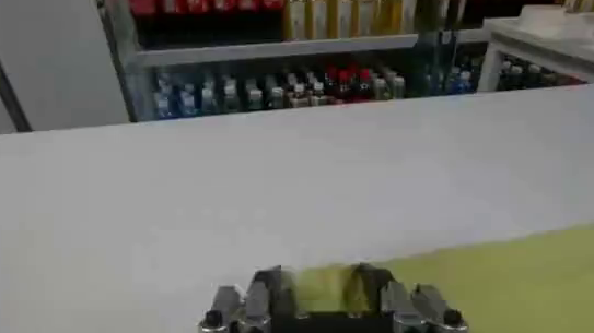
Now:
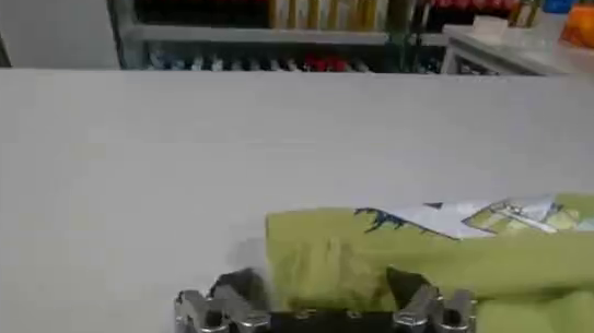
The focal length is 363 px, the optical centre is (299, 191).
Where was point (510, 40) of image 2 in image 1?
[570, 32]
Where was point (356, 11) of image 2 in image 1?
[379, 12]
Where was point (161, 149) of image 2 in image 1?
[162, 270]
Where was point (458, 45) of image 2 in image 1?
[503, 41]
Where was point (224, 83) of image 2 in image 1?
[244, 133]
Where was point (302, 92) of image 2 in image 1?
[346, 138]
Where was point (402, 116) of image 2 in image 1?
[491, 167]
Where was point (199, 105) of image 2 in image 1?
[214, 175]
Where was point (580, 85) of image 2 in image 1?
out of view
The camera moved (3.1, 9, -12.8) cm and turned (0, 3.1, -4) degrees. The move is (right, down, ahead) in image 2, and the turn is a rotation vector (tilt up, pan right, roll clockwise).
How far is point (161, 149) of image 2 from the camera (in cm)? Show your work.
In image 1: (162, 270)
Lens distortion: small
With the camera's turn undone = (162, 270) rotated by (0, -3.1, 4) degrees = (134, 261)
Shift in y = 261 - 149 = 112 px
Pixels from centre = 261 - 191 = 70 px
Depth = (focal length * move down - pixels from centre * move ahead) / shift = (363 * 9 - 70 * (-12.8)) / 112 = (3267 - (-896)) / 112 = 4163 / 112 = 37.2 cm
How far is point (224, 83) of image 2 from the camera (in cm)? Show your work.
In image 1: (244, 133)
Lens distortion: small
With the camera's turn undone = (244, 133) rotated by (0, -3.1, 4) degrees = (228, 128)
Shift in y = 128 - 83 = 45 px
Pixels from centre = 128 - 191 = -63 px
Depth = (focal length * move down - pixels from centre * move ahead) / shift = (363 * 9 - (-63) * (-12.8)) / 45 = (3267 - 806.4) / 45 = 2460.6 / 45 = 54.7 cm
